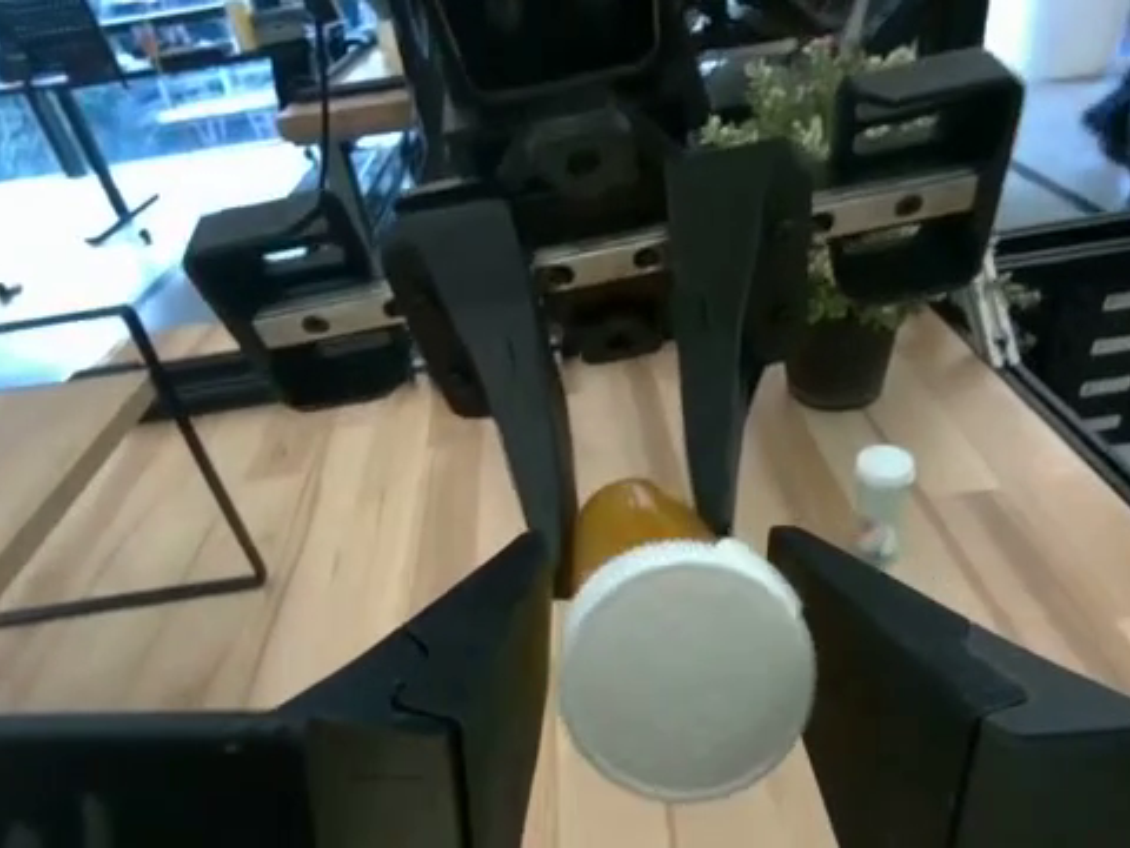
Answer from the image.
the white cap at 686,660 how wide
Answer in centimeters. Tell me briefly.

The white cap at 686,660: about 2.5cm.

